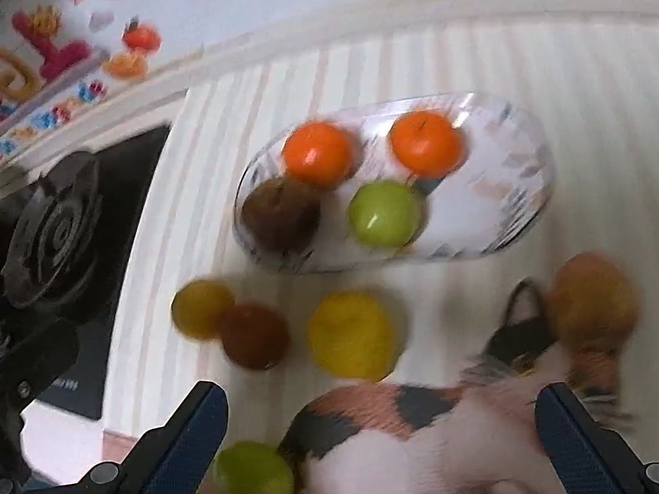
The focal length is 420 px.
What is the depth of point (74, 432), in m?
0.371
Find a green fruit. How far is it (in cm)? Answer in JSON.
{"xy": [254, 474], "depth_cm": 26.2}
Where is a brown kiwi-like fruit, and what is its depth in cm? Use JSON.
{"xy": [283, 208], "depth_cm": 31.5}
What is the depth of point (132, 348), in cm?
38.7
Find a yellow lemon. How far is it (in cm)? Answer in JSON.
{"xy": [350, 332], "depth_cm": 26.9}
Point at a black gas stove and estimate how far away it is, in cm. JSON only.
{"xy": [52, 254], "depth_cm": 46.8}
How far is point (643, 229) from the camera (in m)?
0.293
